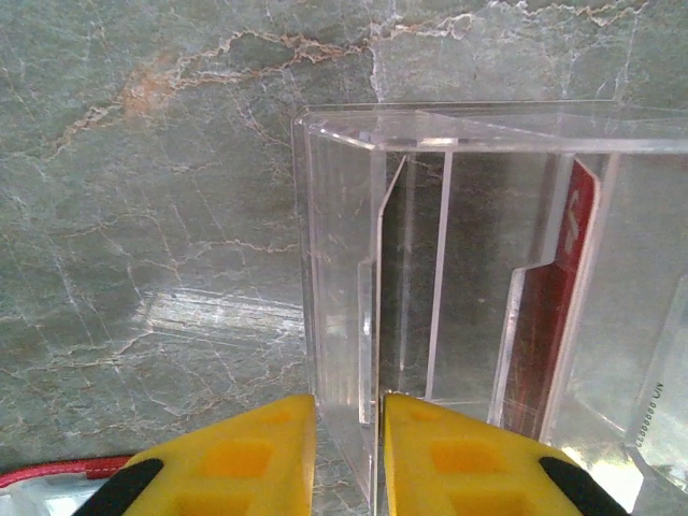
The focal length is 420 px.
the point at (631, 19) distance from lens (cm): 11.1
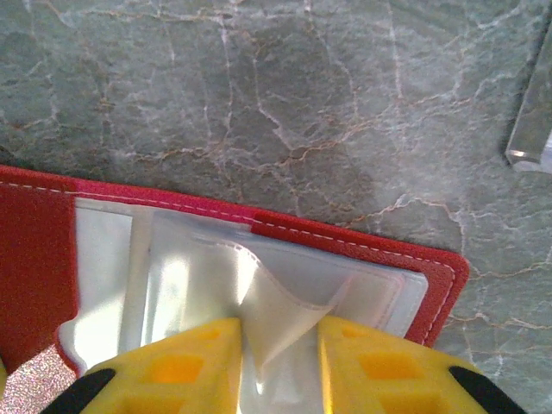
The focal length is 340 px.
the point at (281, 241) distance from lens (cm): 8.7
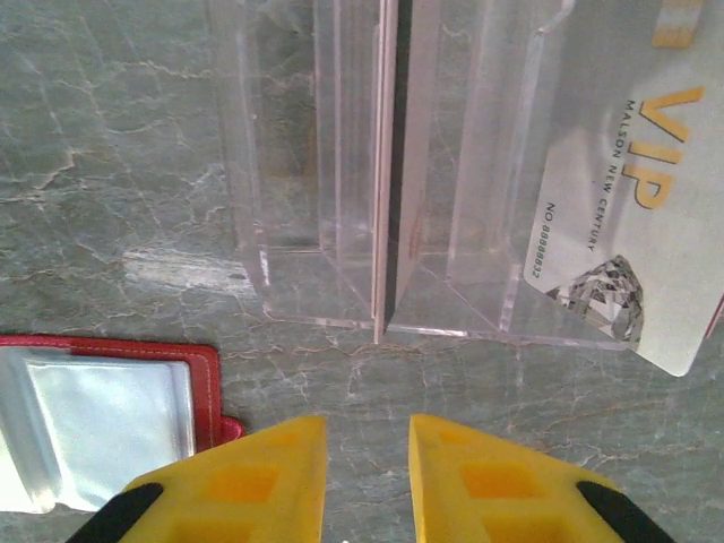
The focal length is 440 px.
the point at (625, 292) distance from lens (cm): 11.2
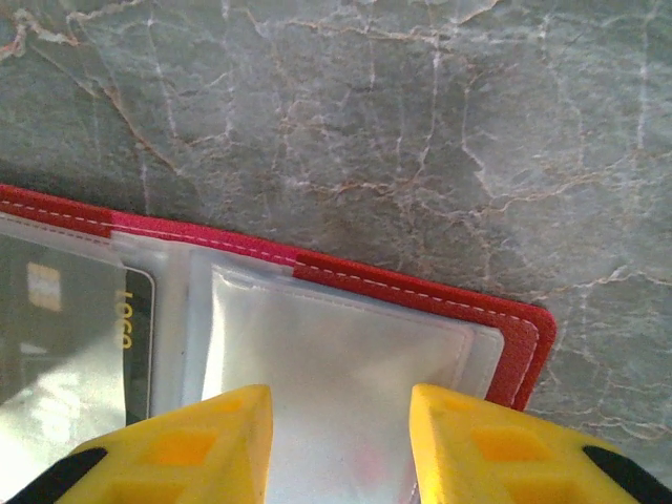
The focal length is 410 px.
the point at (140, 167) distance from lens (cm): 9.3
